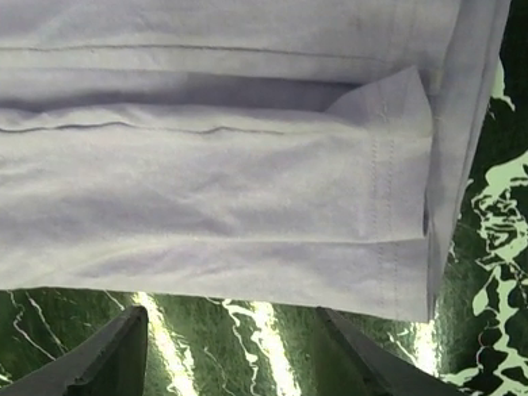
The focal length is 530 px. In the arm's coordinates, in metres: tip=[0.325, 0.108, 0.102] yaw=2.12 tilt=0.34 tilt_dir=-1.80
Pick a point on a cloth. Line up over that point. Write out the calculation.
Cloth: at (118, 104)
Going straight down, the gripper lands at: (279, 179)
Error right in the picture ≈ -0.066 m
Error up in the picture ≈ 0.025 m
Picture right, in the arm's axes = (cos(yaw), sin(yaw)) = (cos(2.12), sin(2.12)) = (-0.522, 0.853)
Picture up, in the arm's axes = (-sin(yaw), cos(yaw)) = (-0.853, -0.522)
Move = error right × picture right + error up × picture up = -0.066 × (-0.522, 0.853) + 0.025 × (-0.853, -0.522) = (0.013, -0.069) m
New position = tip + move = (0.325, 0.108) + (0.013, -0.069) = (0.338, 0.039) m
Distance to move = √(0.013² + (-0.069)²) = 0.070 m
Lined up before the move (within 0.02 m)? 0.070 ≥ 0.02, so no
